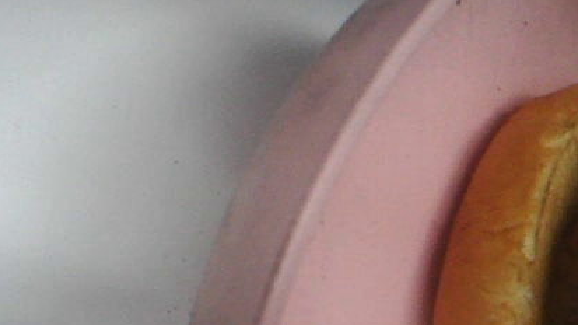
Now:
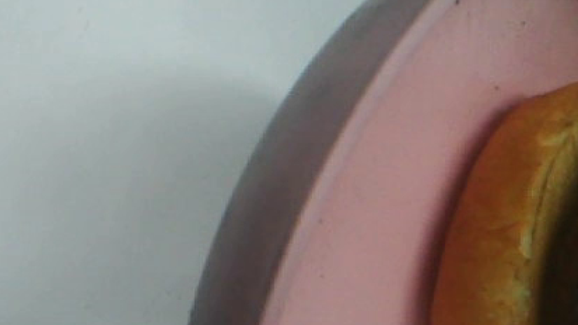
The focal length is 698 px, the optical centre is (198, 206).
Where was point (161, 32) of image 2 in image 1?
out of view
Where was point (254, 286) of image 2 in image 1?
moved
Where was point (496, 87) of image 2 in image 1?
moved
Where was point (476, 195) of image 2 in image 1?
moved
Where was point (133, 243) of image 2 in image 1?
out of view
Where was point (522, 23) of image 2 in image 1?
moved
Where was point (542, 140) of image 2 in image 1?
moved
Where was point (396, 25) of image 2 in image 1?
moved
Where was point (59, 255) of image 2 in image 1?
out of view
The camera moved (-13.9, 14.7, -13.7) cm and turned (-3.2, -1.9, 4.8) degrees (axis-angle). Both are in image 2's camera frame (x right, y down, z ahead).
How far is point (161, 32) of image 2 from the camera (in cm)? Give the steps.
Match in image 1: out of view, so can't triangulate
Depth by eye ≈ 25.7 cm
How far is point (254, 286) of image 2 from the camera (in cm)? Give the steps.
Match in image 1: it moved, so can't triangulate
Depth by eye ≈ 8.7 cm
